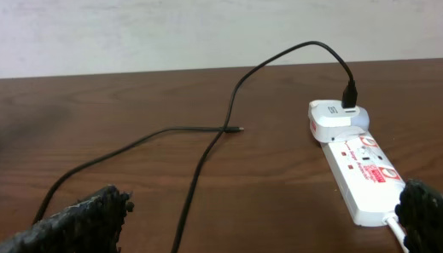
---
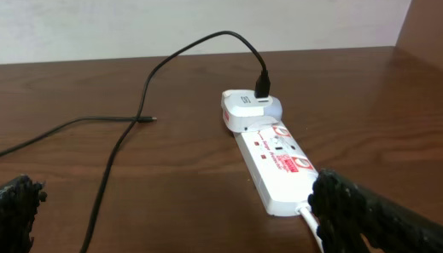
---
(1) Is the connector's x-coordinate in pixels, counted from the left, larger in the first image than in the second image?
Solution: yes
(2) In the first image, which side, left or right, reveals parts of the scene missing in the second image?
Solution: left
